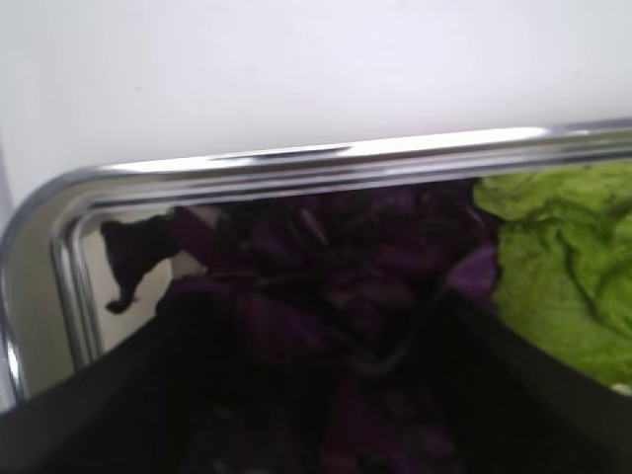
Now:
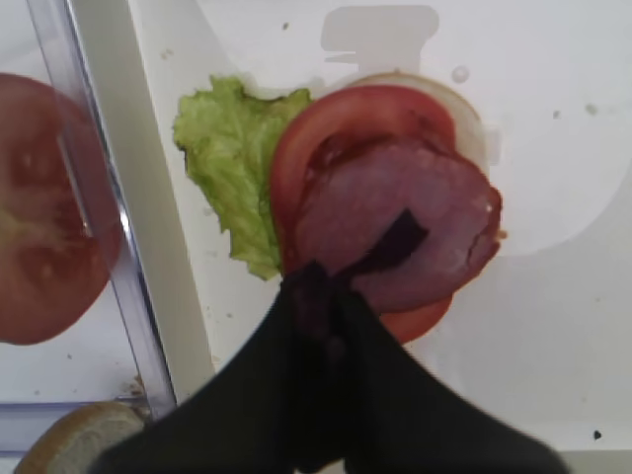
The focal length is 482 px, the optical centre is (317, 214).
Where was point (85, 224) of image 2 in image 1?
out of view
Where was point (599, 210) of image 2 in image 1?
out of view
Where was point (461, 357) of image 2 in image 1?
out of view
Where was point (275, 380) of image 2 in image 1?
on the gripper
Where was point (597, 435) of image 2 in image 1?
out of view
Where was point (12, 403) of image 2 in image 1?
out of view
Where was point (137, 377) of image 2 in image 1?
out of view
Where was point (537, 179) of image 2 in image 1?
out of view
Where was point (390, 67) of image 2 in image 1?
out of view
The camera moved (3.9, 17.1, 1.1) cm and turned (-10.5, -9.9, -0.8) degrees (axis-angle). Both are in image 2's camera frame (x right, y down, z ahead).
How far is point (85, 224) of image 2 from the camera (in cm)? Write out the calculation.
Same point in image 1: out of view, so can't triangulate
Depth by eye ≈ 17.6 cm
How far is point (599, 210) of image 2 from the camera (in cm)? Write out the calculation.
Same point in image 1: out of view, so can't triangulate
Depth by eye ≈ 17.9 cm
